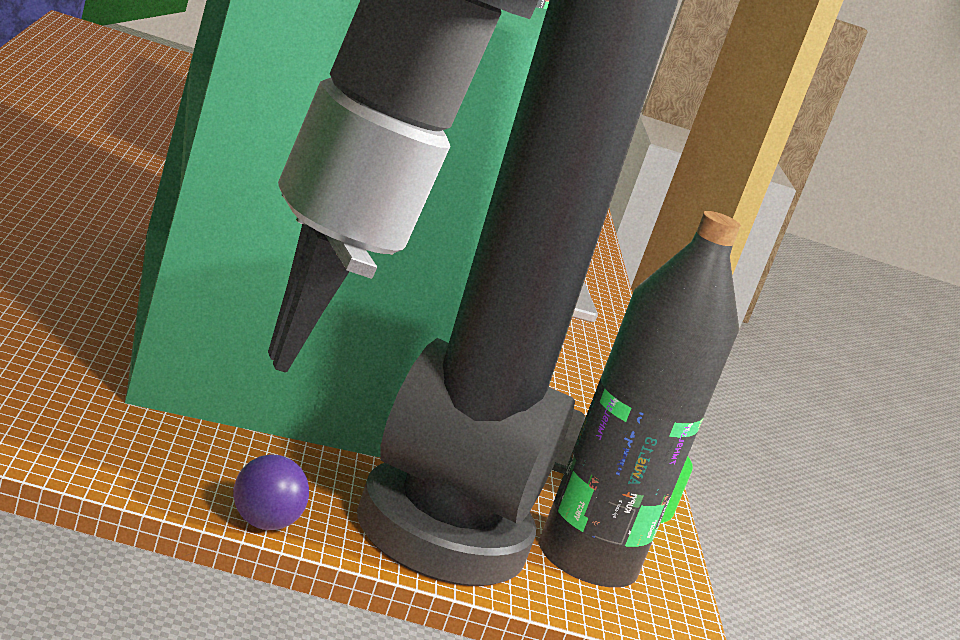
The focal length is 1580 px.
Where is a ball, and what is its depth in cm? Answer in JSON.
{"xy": [271, 492], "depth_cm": 116.5}
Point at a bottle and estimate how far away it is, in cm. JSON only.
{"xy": [646, 412], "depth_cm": 122.5}
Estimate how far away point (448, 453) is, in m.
1.189
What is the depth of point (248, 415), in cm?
133.1
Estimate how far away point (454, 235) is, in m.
1.293
